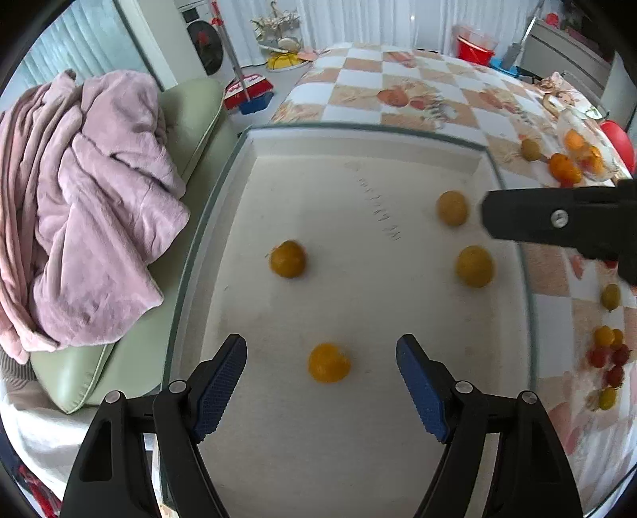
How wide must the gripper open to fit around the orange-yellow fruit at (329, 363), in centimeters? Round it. 2
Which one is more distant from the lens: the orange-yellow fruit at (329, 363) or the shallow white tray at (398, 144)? shallow white tray
